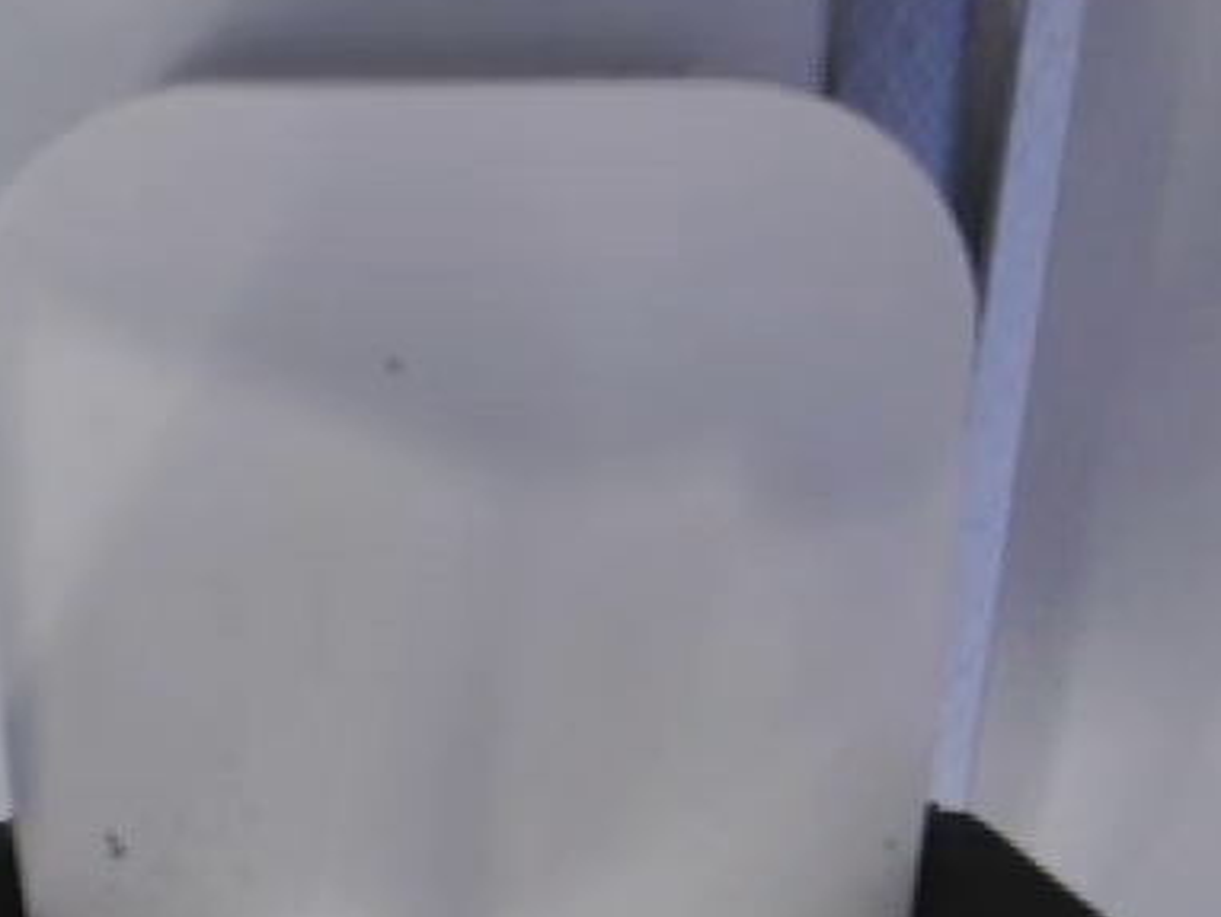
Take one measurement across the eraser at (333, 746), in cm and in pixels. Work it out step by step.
Physical span ≈ 6.0 cm
Edge pixels: (11, 746), (931, 746)
Apparent span = 931 − 11 = 920 px
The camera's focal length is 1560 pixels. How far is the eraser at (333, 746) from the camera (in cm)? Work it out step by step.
Depth = focal length × physical span ÷ apparent span = 1560 × 6.0 ÷ 920 = 10.2 cm
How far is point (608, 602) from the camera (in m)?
0.098
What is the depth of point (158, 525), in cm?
9.6
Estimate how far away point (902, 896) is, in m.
0.109
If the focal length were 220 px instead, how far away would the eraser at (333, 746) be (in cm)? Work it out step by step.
Depth = focal length × physical span ÷ apparent span = 220 × 6.0 ÷ 920 = 1.4 cm
